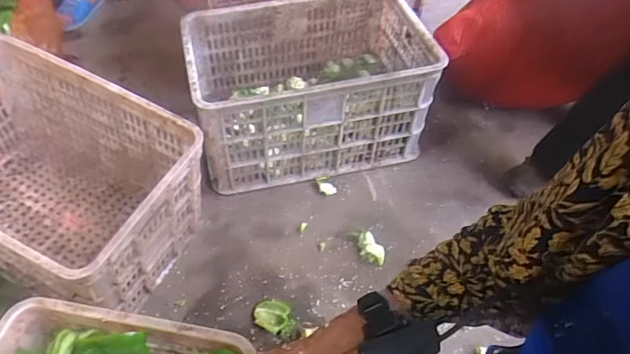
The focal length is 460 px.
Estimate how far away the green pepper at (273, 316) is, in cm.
93.3
